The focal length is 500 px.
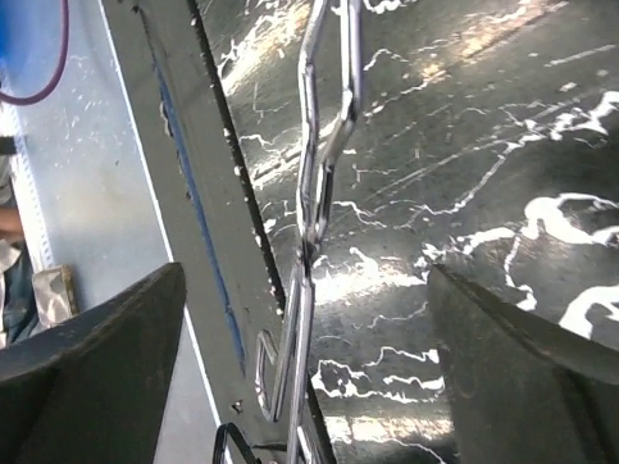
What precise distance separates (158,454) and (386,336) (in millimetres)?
363

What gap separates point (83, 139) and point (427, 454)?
0.456m

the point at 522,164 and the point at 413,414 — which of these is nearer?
the point at 522,164

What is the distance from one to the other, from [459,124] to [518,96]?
2.9 centimetres

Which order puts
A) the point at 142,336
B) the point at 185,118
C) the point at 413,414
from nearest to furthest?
the point at 142,336 < the point at 413,414 < the point at 185,118

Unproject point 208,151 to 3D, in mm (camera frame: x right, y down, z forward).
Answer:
(-74, -58, 364)

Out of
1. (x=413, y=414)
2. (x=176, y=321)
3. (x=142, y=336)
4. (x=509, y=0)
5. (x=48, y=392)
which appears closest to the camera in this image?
(x=48, y=392)

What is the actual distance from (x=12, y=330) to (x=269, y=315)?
0.858 meters

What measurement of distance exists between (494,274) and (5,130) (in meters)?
0.781

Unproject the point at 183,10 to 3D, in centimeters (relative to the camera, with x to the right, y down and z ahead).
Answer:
(-9.1, -16.0, 35.6)

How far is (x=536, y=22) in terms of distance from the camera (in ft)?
0.621

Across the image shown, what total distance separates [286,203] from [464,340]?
0.210 metres

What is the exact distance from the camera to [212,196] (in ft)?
1.214

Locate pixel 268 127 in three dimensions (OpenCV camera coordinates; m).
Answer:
(-0.026, -0.066, 0.314)

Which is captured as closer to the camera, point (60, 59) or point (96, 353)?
point (96, 353)

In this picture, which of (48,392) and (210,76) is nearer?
(48,392)

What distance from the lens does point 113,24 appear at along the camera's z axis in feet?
1.429

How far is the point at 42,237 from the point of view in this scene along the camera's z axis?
70.2 centimetres

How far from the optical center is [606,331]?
0.193m

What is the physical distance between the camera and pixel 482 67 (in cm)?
20.8

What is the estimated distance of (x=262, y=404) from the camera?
1.205 feet

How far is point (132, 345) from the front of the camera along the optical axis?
0.347 ft

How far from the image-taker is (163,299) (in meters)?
0.127
